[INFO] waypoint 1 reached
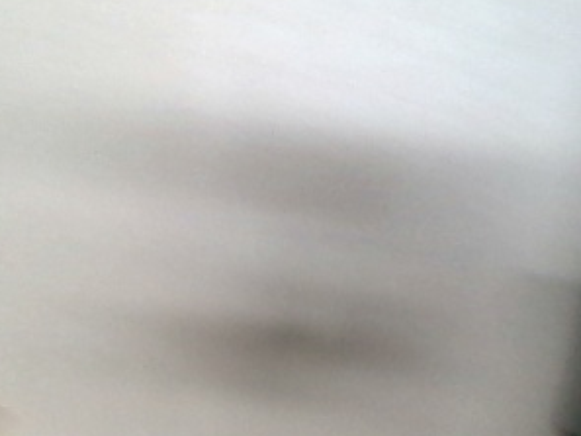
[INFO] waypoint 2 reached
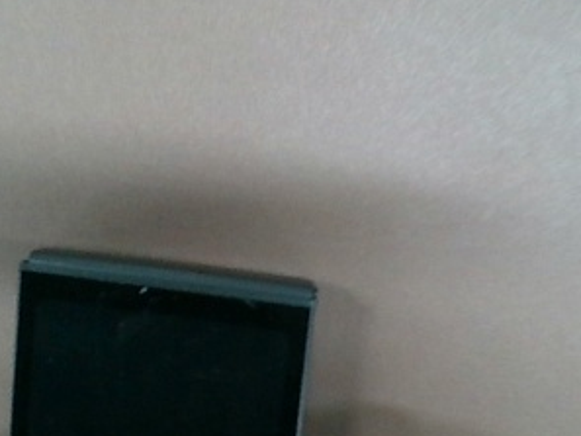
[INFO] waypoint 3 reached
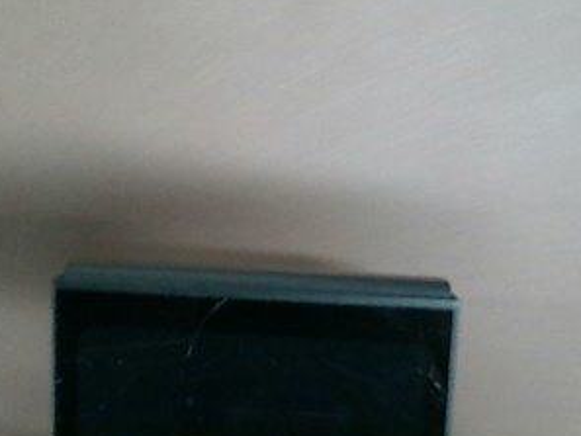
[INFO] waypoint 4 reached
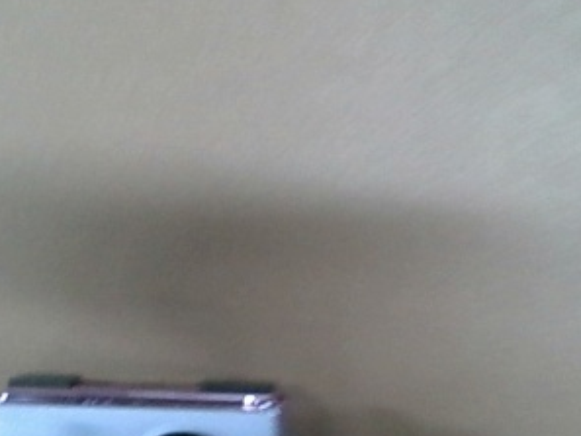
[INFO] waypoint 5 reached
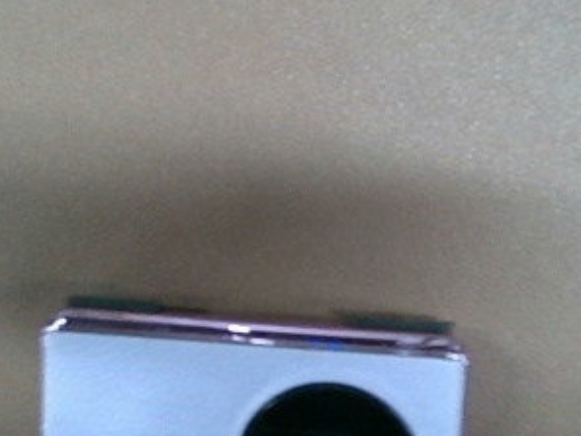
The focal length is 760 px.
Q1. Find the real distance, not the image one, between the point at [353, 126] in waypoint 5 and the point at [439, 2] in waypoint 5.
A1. 27 mm

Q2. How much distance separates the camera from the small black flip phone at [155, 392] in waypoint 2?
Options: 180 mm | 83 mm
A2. 180 mm

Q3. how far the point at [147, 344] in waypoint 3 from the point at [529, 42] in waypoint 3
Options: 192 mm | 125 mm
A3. 125 mm

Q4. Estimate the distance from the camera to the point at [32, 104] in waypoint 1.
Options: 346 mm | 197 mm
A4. 346 mm

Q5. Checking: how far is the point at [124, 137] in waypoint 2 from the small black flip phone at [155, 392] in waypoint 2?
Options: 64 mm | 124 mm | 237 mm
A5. 64 mm

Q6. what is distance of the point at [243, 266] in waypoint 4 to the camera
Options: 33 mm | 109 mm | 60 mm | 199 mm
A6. 199 mm

